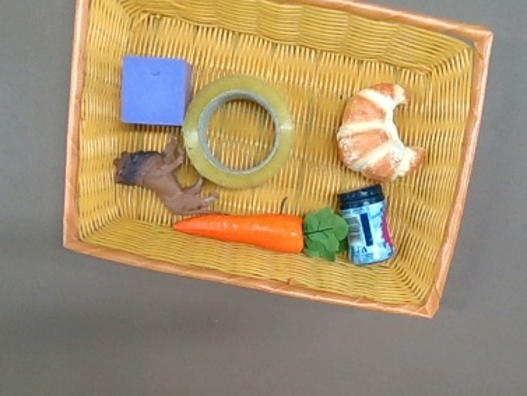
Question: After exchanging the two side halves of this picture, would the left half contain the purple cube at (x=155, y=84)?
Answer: no

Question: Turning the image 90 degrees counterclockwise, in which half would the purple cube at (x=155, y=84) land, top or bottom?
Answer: bottom

